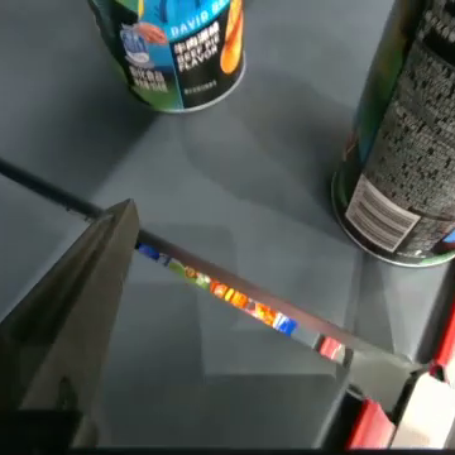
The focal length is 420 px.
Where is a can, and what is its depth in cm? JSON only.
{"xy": [173, 38], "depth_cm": 17.0}
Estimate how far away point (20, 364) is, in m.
0.073
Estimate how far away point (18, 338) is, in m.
0.078
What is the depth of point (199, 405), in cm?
15.7
